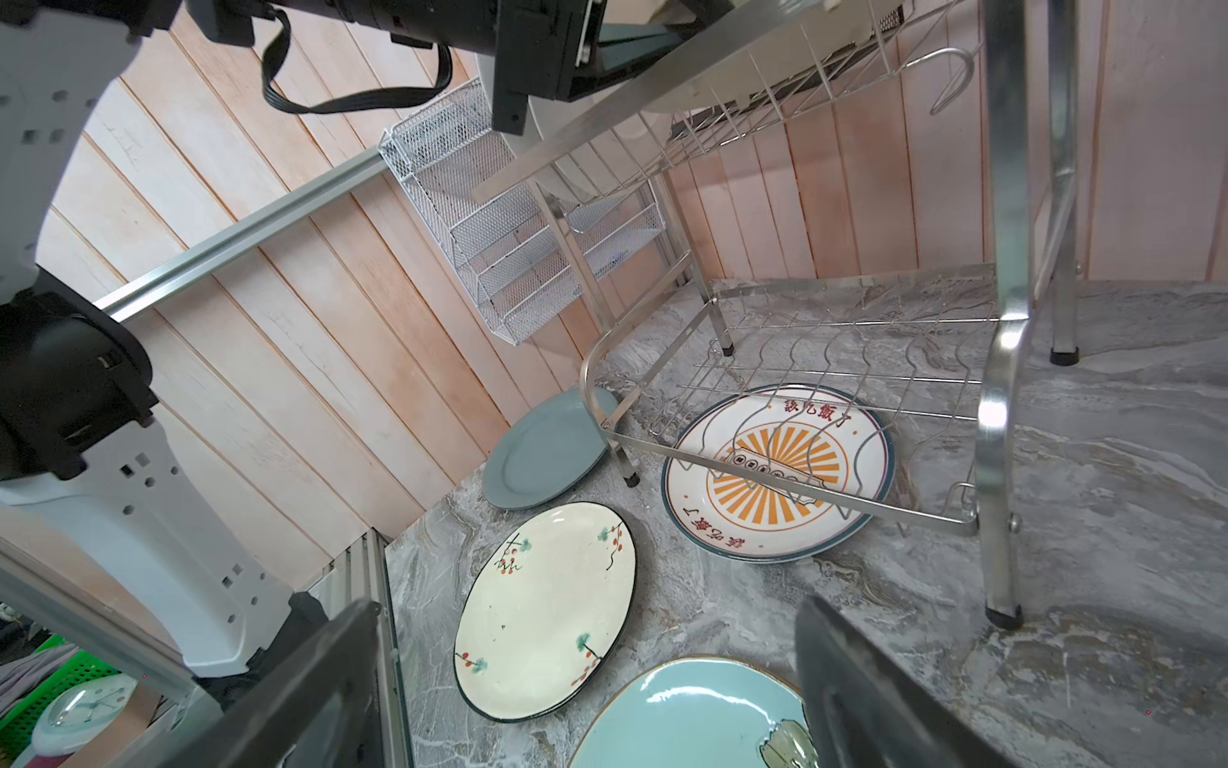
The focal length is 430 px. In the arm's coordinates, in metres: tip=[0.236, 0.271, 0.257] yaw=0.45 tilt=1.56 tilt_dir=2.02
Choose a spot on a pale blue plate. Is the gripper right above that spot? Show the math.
Pale blue plate: at (697, 713)
Where the gripper would land: below the picture
Offset right in the picture ≈ -0.044 m
Offset up in the picture ≈ 0.100 m
Picture right, in the arm's axes = (cos(yaw), sin(yaw)) = (cos(0.45), sin(0.45)) = (0.900, 0.435)
Picture up, in the arm's axes = (-sin(yaw), cos(yaw)) = (-0.435, 0.900)
Move = offset right × picture right + offset up × picture up = -0.044 × (0.900, 0.435) + 0.100 × (-0.435, 0.900) = (-0.083, 0.071) m
Target = tip + move = (0.236, 0.271) + (-0.083, 0.071) = (0.153, 0.342) m
Length of the move = √((-0.083)² + 0.071²) = 0.109 m
Lined up (within 0.02 m)? 0.109 ≥ 0.02, so no
